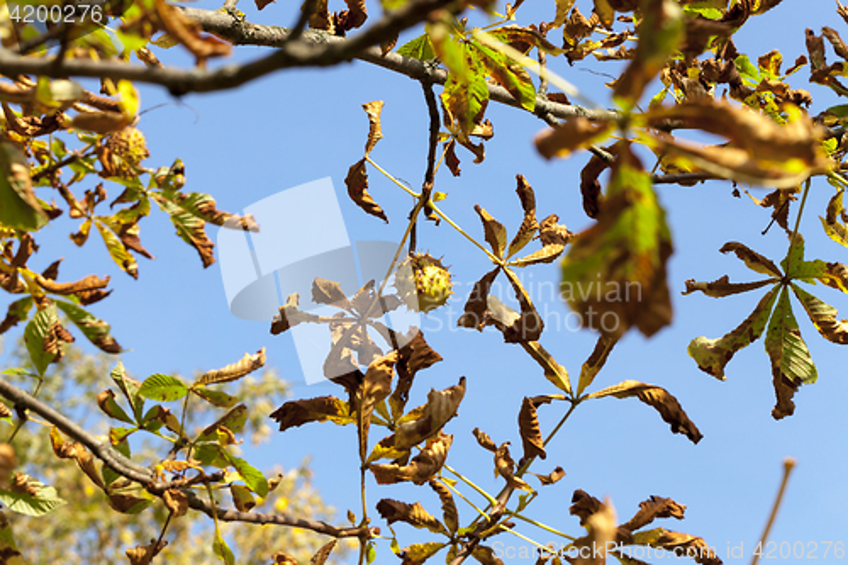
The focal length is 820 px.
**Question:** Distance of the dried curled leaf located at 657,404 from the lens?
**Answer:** It's about 0.662 m away.

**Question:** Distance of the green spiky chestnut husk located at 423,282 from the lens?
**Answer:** It's about 0.758 m away.

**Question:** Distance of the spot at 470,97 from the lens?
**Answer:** It's about 0.660 m away.

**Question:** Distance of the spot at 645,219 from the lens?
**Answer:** It's about 0.291 m away.

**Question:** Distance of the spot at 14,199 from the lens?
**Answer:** It's about 0.417 m away.

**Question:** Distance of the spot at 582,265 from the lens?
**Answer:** It's about 0.297 m away.

